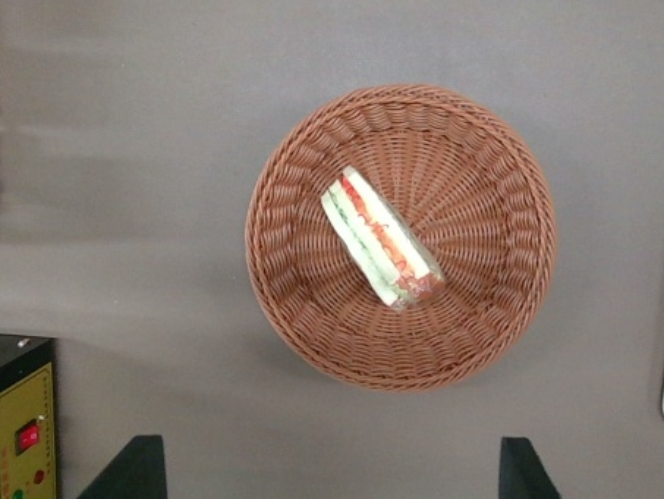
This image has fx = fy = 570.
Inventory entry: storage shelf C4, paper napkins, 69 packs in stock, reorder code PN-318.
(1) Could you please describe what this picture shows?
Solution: Seen from above, a wrapped sandwich lies in a round reddish-brown wicker basket on a grey surface, with part of a yellow and black device at the left and two dark gripper tips at the bottom edge.
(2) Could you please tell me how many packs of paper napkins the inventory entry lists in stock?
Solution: 69 packs
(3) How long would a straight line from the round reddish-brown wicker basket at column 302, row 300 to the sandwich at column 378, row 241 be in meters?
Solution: 0.135
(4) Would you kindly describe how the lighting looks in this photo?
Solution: The lighting is soft and fairly even, with faint shadows on the grey surface.
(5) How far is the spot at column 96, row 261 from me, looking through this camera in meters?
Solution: 0.624
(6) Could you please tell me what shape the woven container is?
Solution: Round
